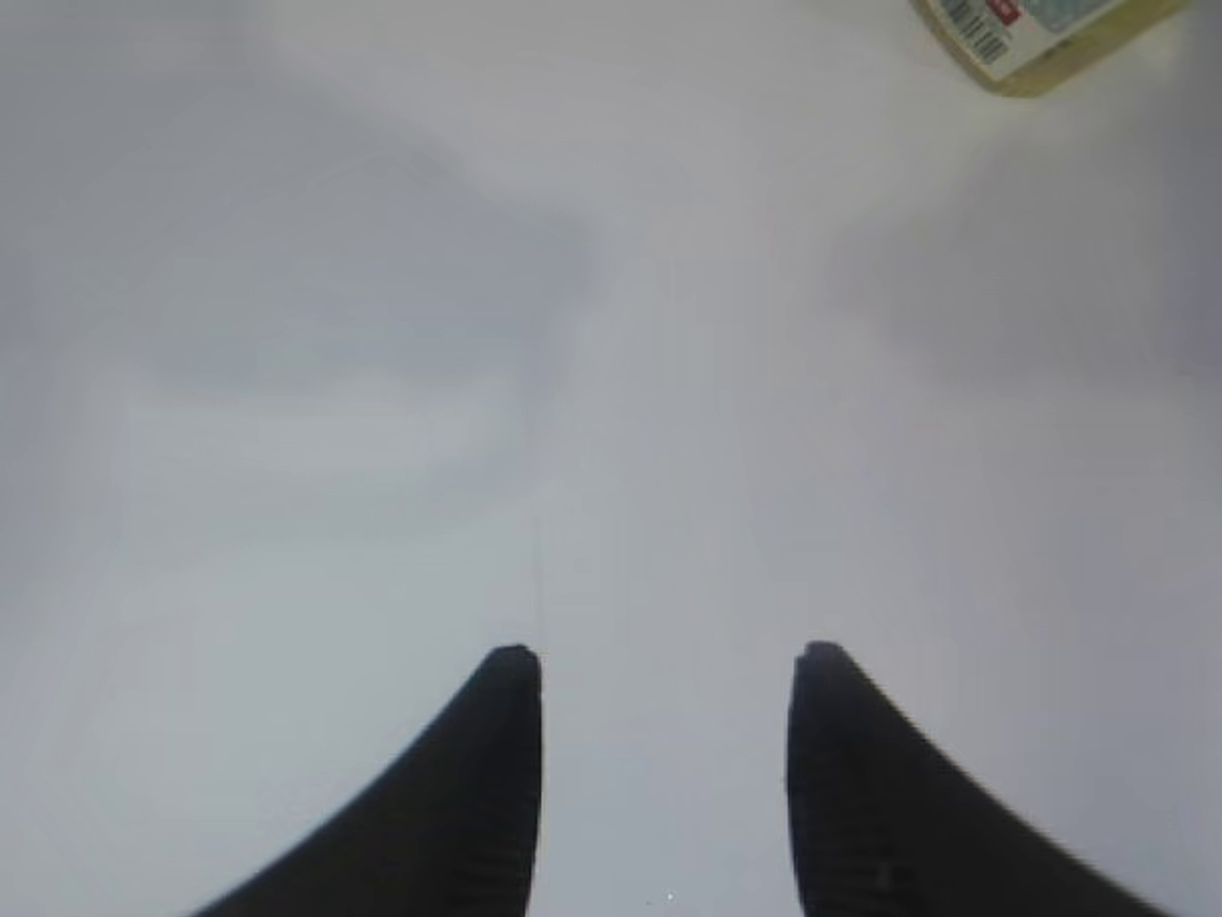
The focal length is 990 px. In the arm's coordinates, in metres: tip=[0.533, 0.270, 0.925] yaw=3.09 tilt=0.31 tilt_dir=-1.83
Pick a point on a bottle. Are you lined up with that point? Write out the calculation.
Bottle: at (1021, 45)
Going straight down, the gripper lands at: (621, 533)
Error right in the picture ≈ 0.090 m
Error up in the picture ≈ 0.119 m
Picture right, in the arm's axes = (cos(yaw), sin(yaw)) = (cos(3.09), sin(3.09)) = (-0.999, 0.052)
Picture up, in the arm's axes = (-sin(yaw), cos(yaw)) = (-0.052, -0.999)
Move = error right × picture right + error up × picture up = 0.090 × (-0.999, 0.052) + 0.119 × (-0.052, -0.999) = (-0.096, -0.114) m
Goal = tip + move = (0.533, 0.270) + (-0.096, -0.114) = (0.437, 0.156) m
Distance to move = √((-0.096)² + (-0.114)²) = 0.149 m
Lined up (within 0.02 m)? 0.149 ≥ 0.02, so no
